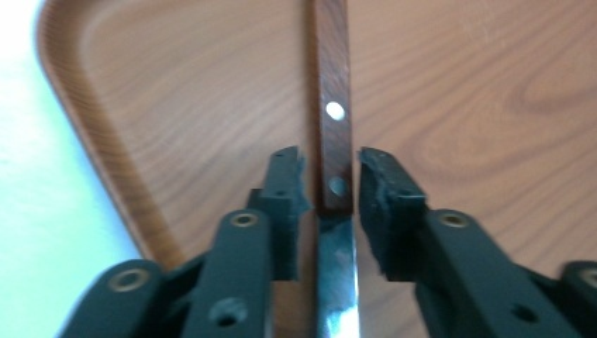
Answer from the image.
**Report the depth value at the surface at (573, 48).**
The surface at (573, 48) sits about 6.5 inches away.

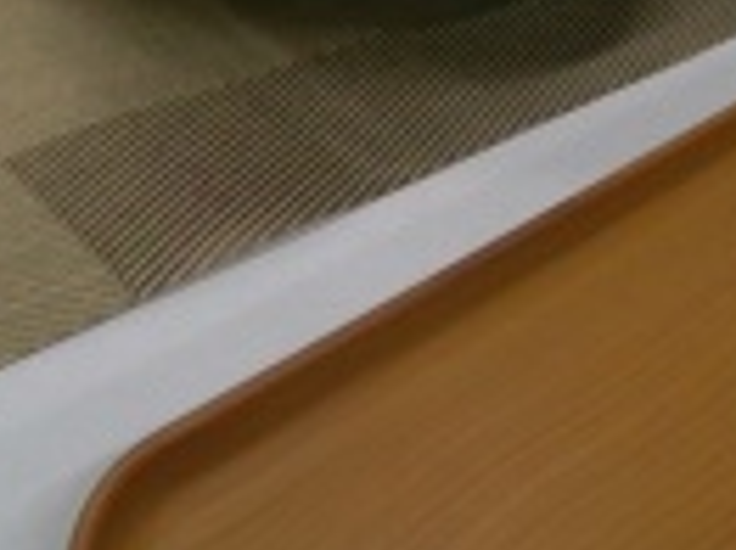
**Report the depth value at the surface at (693, 64).**
The surface at (693, 64) sits about 14.0 inches away.

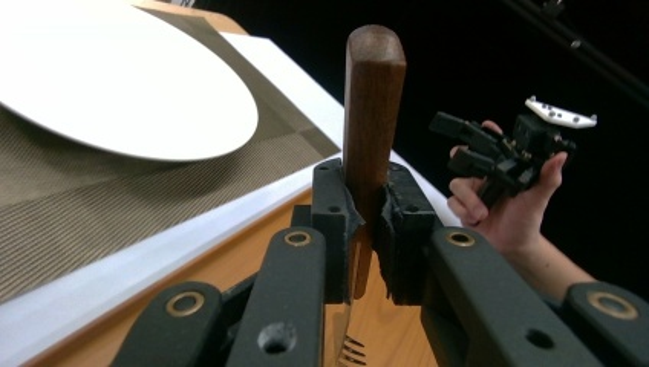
**Report the depth value at the surface at (123, 182).**
The surface at (123, 182) sits about 8.9 inches away.

